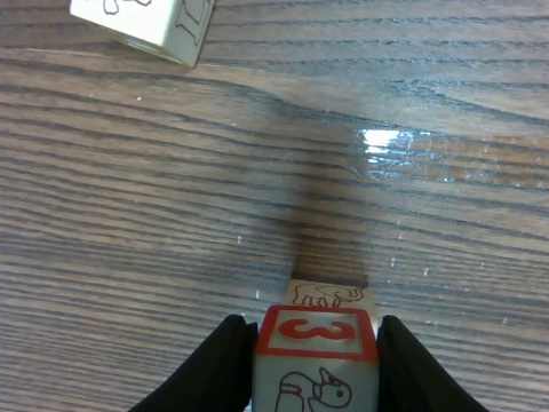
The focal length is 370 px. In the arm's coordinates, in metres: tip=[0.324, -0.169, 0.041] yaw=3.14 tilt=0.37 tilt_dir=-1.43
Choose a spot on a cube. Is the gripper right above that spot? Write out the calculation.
Cube: pixel (316, 353)
Spot straight below the gripper: (299, 338)
Offset right in the picture ≈ 0.004 m
Offset up in the picture ≈ 0.002 m
Picture right, in the arm's axes = (cos(yaw), sin(yaw)) = (cos(3.14), sin(3.14)) = (-1.000, 0.002)
Picture up, in the arm's axes = (-sin(yaw), cos(yaw)) = (-0.002, -1.000)
Move = offset right * picture right + offset up * picture up = 0.004 * (-1.000, 0.002) + 0.002 * (-0.002, -1.000) = (-0.004, -0.002) m
New position = tip + move = (0.324, -0.169) + (-0.004, -0.002) = (0.320, -0.171) m
Length of the move = sqrt((-0.004)^2 + (-0.002)^2) = 0.004 m
Lined up (within 0.02 m)? 0.004 < 0.02, so yes
